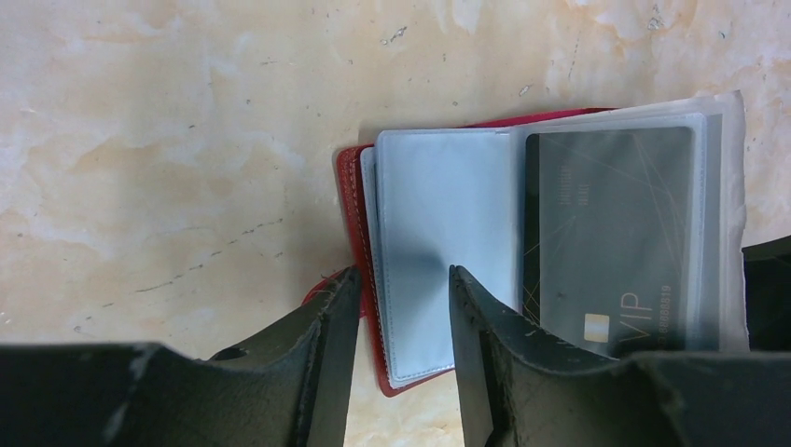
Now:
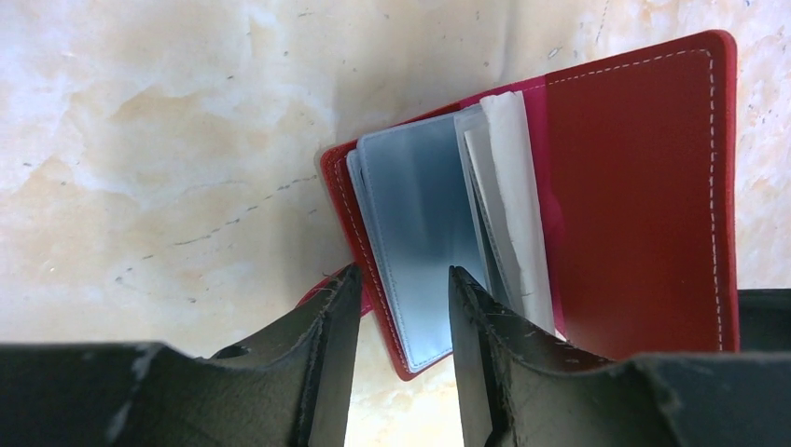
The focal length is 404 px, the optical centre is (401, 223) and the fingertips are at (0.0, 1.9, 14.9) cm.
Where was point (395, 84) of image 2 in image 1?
[361, 126]
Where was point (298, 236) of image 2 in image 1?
[264, 279]
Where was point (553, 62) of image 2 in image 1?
[525, 99]
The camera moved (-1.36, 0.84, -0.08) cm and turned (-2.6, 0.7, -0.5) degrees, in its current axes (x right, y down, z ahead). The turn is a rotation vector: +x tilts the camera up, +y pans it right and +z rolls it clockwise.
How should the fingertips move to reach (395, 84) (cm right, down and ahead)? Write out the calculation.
Same point in image 1: (361, 126)
Lens distortion: small
With the camera's turn undone = (361, 126) rotated by (2.6, -0.7, 0.5) degrees = (356, 106)
Parallax in x = 356 - 395 = -39 px
Pixels from centre = 356 - 401 = -45 px
Depth = (focal length * move right - pixels from centre * move ahead) / parallax = (404 * (-1.36) - (-45) * (-0.08)) / (-39) = (-549.44 - 3.6) / (-39) = -553.04 / (-39) = 14.2 cm
Right of the camera = (x - centre x) * depth / focal length = (395 - 401) * 14.2 / 404 = -0.2 cm
Down from the camera = (y - centre y) * depth / focal length = (84 - 223) * 14.2 / 404 = -4.9 cm
Offset = (right, down, depth) - fingertips = (-0.2, -4.9, 14.2) - (0.0, 1.9, 14.9) = (-0.2, -6.8, -0.7) cm
Between the fingers? no
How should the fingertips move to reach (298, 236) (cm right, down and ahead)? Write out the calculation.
Same point in image 1: (264, 279)
Lens distortion: small
With the camera's turn undone = (264, 279) rotated by (2.6, -0.7, 0.5) degrees = (259, 259)
Parallax in x = 259 - 298 = -39 px
Pixels from centre = 259 - 401 = -142 px
Depth = (focal length * move right - pixels from centre * move ahead) / parallax = (404 * (-1.36) - (-142) * (-0.08)) / (-39) = (-549.44 - 11.36) / (-39) = -560.8 / (-39) = 14.4 cm
Right of the camera = (x - centre x) * depth / focal length = (298 - 401) * 14.4 / 404 = -3.7 cm
Down from the camera = (y - centre y) * depth / focal length = (236 - 223) * 14.4 / 404 = 0.5 cm
Offset = (right, down, depth) - fingertips = (-3.7, 0.5, 14.4) - (0.0, 1.9, 14.9) = (-3.7, -1.4, -0.5) cm
Between the fingers? maybe
